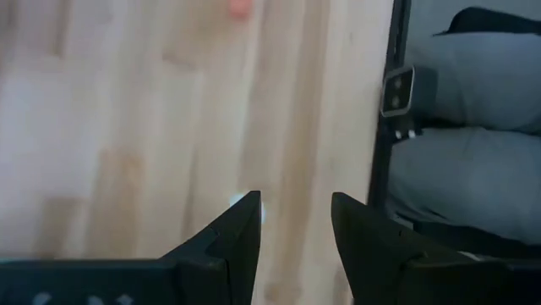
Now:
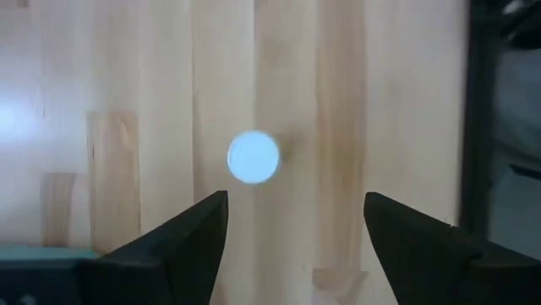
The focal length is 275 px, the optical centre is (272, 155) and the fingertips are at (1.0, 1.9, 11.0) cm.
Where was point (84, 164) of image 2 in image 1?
[89, 192]
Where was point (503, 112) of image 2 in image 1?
[392, 174]
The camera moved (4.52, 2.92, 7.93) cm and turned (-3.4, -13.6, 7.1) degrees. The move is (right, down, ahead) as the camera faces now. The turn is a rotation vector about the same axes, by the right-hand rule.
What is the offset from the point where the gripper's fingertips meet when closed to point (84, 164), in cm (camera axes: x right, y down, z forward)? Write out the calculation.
In image 1: (89, 192)
Lens distortion: small
With the camera's turn undone = (89, 192) rotated by (3.4, 13.6, -7.1) degrees = (177, 188)
Disparity in x = 177 - 84 = 93 px
Pixels from centre = 177 - 272 = -95 px
Depth = (focal length × move right - pixels from centre × move ahead) / disparity = (275 × 4.52 - (-95) × 7.93) / 93 = (1243 - (-753.35)) / 93 = 1996.35 / 93 = 21.5 cm
Right of the camera ≈ -15.0 cm
Down from the camera ≈ 0.8 cm
From the fingertips = (right, down, depth) - fingertips = (-15.0, 0.8, 21.5) - (1.0, 1.9, 11.0) = (-16.0, -1.1, 10.5) cm
Between the fingers? no
